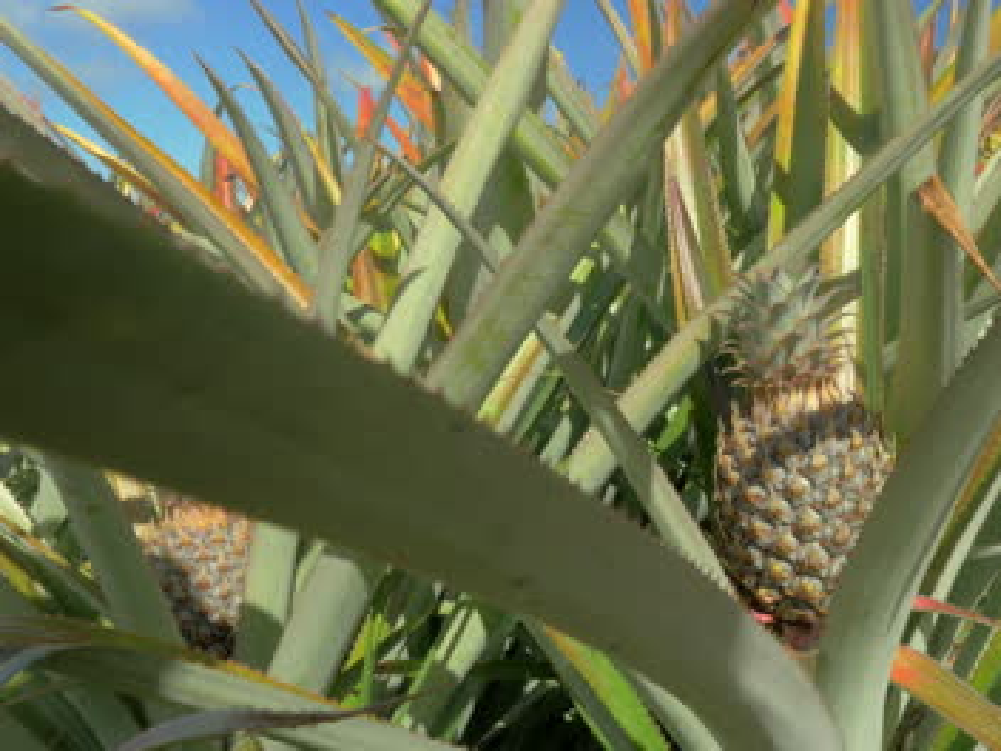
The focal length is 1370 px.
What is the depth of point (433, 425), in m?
0.402
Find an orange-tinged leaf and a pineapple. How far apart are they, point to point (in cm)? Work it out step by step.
Orange-tinged leaf: pixel (189, 186), depth ≈ 97.4 cm
Pineapple: pixel (791, 456), depth ≈ 86.0 cm
Gap across the image ≈ 45.8 cm
Depth gap = 97.4 - 86.0 = 11.4 cm
Distance = √(gap across the image² + depth gap²) = √(45.8² + 11.4²) = 47.2 cm
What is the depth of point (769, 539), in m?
0.851
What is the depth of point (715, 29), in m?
0.596
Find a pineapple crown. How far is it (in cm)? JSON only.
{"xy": [783, 331], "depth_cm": 87.3}
